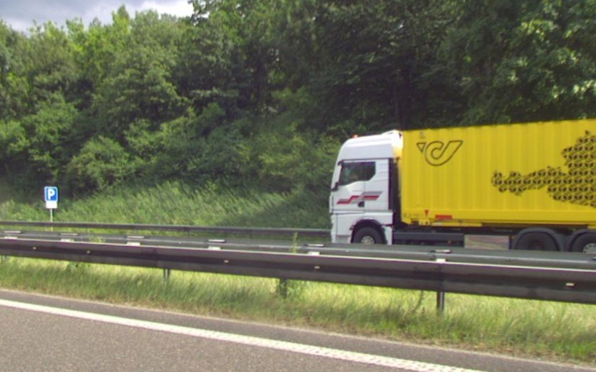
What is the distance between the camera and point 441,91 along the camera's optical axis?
4180cm

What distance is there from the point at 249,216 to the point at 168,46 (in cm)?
1907

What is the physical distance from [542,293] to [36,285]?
7144 millimetres

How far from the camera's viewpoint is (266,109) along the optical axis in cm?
5394

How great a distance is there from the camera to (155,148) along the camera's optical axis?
51.1 metres

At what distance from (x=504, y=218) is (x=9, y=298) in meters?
14.2

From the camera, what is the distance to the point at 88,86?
195 ft

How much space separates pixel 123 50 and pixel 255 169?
23.6 m

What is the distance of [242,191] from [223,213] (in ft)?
8.13

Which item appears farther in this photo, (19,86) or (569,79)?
(19,86)

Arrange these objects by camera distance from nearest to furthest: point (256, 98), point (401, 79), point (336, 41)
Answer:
point (336, 41), point (401, 79), point (256, 98)

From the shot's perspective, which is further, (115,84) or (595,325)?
(115,84)

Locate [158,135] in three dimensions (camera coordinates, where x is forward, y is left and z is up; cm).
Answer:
(4915, 959, 342)

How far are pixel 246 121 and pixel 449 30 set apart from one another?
17.0 metres

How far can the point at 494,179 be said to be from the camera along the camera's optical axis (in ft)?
68.5

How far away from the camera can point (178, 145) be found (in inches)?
1800

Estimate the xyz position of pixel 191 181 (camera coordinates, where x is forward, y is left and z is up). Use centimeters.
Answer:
(4524, 668, 29)

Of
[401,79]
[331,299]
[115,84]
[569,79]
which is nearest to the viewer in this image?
[331,299]

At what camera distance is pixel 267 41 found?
48541mm

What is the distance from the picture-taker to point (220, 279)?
10927 millimetres

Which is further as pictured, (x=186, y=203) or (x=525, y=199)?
(x=186, y=203)

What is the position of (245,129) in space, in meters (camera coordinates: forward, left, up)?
(48.07, 3.49, 3.61)

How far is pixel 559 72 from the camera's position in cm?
2910
